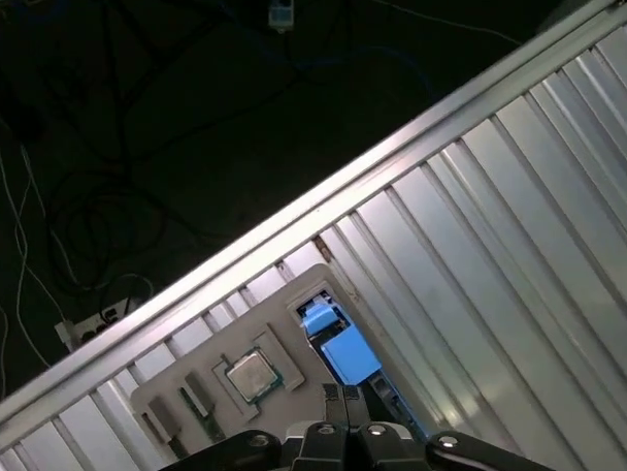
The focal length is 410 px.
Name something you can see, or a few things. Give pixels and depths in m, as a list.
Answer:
- disk [348, 352]: 0.205 m
- grey tray [276, 337]: 0.344 m
- processor chip [253, 376]: 0.339 m

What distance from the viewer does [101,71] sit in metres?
1.207

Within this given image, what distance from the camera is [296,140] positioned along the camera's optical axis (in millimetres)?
1216

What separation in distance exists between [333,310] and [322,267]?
15.2 centimetres

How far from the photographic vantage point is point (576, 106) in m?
0.381

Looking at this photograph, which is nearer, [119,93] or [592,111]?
[592,111]

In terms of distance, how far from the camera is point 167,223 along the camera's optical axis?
1.196 metres

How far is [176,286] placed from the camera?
36.0cm

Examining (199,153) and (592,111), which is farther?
(199,153)

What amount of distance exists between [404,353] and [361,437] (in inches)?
10.52

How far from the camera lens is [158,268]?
1.192m

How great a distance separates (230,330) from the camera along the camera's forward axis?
35.3cm

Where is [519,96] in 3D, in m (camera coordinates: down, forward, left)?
(-0.130, 0.379, -0.192)

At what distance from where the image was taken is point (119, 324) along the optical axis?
1.172 feet

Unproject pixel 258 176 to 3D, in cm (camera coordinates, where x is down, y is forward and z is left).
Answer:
(-17.4, 120.8, 16.2)

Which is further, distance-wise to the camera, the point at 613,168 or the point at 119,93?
the point at 119,93

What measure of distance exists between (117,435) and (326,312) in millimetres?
273

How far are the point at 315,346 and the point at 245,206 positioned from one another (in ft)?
3.361
